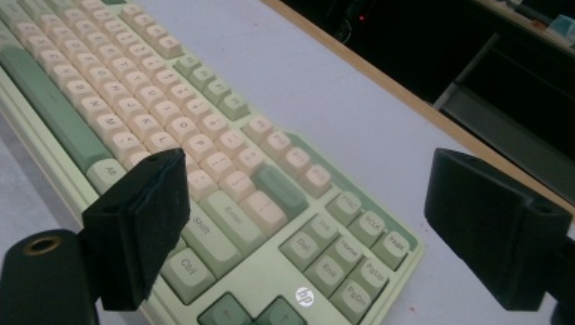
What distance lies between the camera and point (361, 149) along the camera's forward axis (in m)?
0.326

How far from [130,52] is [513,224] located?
0.267 meters

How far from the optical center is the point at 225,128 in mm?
224

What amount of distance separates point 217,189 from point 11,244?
0.106 metres

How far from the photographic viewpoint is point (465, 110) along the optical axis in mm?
1536

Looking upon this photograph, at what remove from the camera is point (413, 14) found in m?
1.659

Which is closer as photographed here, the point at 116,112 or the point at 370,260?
the point at 370,260

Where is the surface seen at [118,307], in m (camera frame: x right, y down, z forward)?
(-0.036, 0.031, 0.068)

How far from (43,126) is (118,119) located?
4.1 centimetres

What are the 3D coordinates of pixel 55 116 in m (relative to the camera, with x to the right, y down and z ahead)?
(-0.138, -0.028, 0.189)

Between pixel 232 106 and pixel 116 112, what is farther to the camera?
pixel 232 106

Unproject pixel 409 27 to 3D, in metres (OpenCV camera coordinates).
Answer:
(0.639, -0.710, 1.687)

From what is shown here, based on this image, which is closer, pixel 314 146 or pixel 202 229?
pixel 202 229

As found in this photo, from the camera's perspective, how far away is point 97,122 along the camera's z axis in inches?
7.65

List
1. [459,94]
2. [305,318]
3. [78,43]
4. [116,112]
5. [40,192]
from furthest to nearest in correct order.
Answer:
[459,94], [78,43], [116,112], [40,192], [305,318]

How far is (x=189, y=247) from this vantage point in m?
0.169

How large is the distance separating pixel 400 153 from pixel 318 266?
0.209 metres

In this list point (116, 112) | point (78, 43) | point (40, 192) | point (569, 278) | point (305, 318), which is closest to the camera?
point (569, 278)

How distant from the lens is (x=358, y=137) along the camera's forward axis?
34.0 centimetres

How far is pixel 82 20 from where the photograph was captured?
0.856 ft

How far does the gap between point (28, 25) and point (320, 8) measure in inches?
62.66

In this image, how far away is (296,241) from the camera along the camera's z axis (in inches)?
7.24

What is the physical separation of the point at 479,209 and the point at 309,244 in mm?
115
